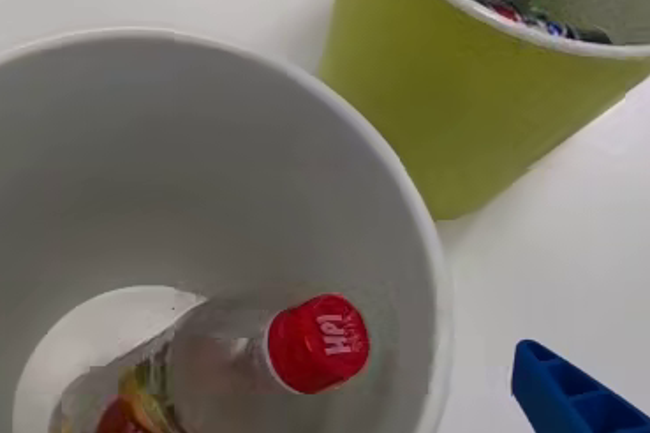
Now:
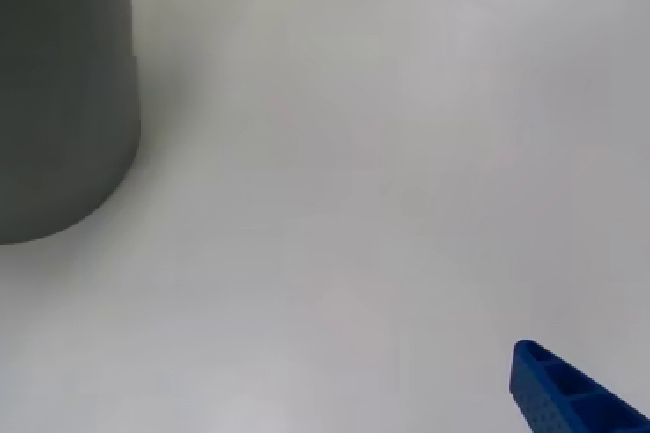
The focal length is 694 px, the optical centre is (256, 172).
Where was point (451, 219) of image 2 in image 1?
out of view
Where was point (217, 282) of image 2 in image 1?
out of view
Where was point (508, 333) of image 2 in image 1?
out of view
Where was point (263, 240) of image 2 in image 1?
out of view
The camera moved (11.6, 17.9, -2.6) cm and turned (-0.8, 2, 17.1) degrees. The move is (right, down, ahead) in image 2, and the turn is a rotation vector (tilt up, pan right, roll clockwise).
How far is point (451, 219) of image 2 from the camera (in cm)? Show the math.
In image 1: out of view, so can't triangulate
Estimated depth ≈ 41.6 cm
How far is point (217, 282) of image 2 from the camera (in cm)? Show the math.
In image 1: out of view, so can't triangulate
Estimated depth ≈ 39.6 cm
